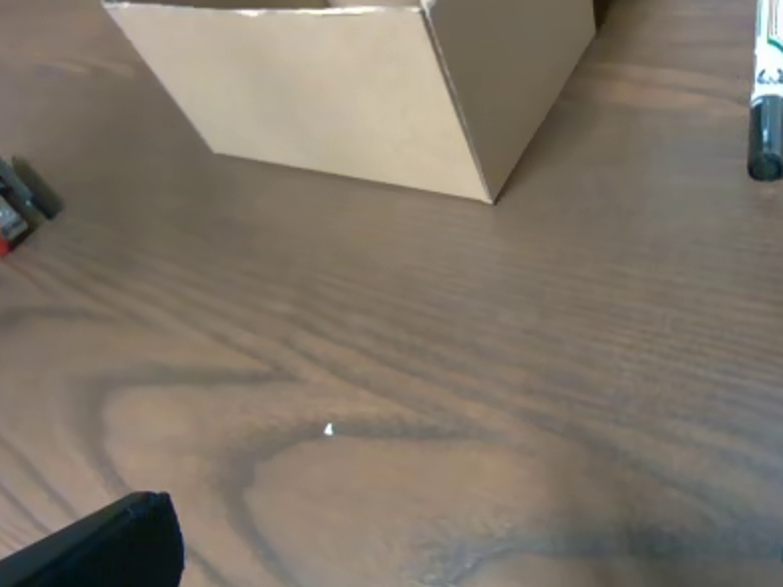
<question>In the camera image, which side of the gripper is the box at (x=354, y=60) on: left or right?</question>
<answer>left</answer>
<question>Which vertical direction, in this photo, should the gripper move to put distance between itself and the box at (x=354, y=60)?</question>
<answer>down</answer>
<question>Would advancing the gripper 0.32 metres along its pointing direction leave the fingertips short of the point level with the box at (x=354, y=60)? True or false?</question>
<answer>False</answer>
